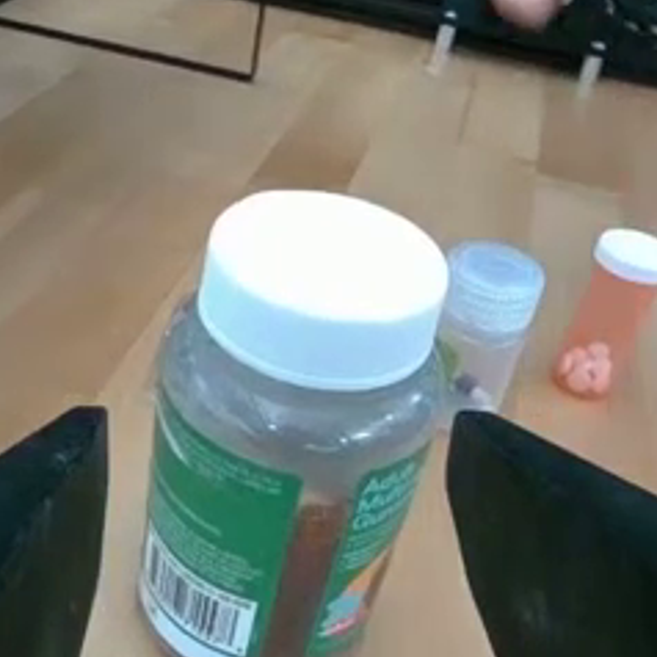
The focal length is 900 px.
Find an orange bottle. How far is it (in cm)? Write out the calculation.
Location: (630, 255)
Edges: (586, 400), (645, 233)
Size in the image = sqrt((645 - 586)^2 + (400 - 233)^2) = 177 px
Actual size ≈ 6.4 cm
Distance from the camera = focal length * actual size / size in the image = 900 * 6.4 / 177 = 32.5 cm
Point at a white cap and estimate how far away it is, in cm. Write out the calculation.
Location: (324, 269)
Edges: (205, 267), (438, 314)
Size in the image = sqrt((438 - 205)^2 + (314 - 267)^2) = 238 px
Actual size ≈ 4.6 cm
Distance from the camera = focal length * actual size / size in the image = 900 * 4.6 / 238 = 17.4 cm
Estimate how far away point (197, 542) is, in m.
0.198
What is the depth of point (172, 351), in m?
0.193
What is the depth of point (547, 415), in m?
0.322
